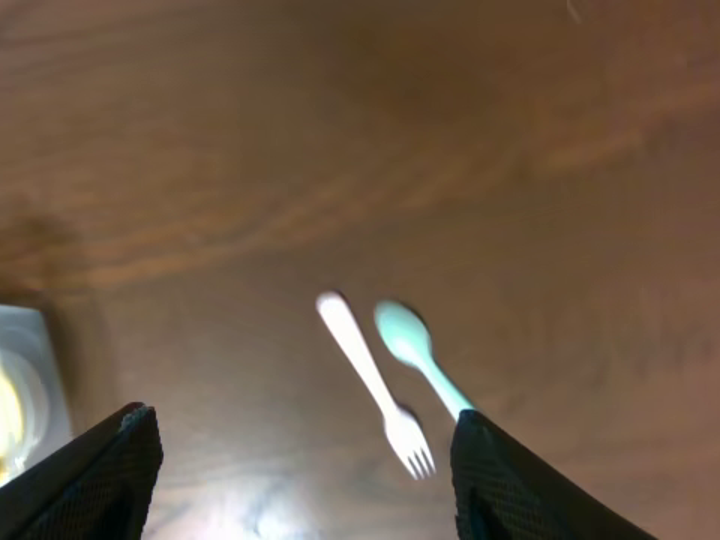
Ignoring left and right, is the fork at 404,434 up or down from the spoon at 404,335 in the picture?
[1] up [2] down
[2] down
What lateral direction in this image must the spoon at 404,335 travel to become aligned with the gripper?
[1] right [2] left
[2] left
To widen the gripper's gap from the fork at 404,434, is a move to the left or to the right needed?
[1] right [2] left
[2] left
